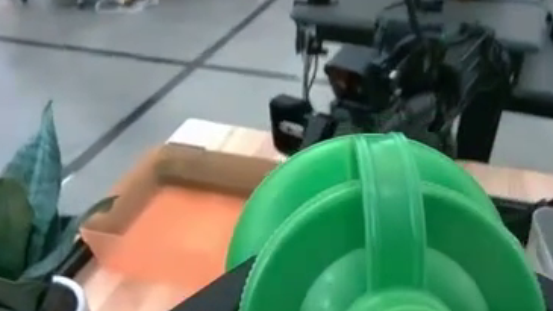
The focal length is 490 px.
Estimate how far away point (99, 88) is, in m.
2.816
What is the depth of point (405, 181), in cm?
7.0
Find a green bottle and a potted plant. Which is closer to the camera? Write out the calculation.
Green bottle: at (393, 310), depth ≈ 6.2 cm
Potted plant: at (8, 237), depth ≈ 36.4 cm
Depths: 6.2 < 36.4
Closer: green bottle
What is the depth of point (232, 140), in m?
0.806
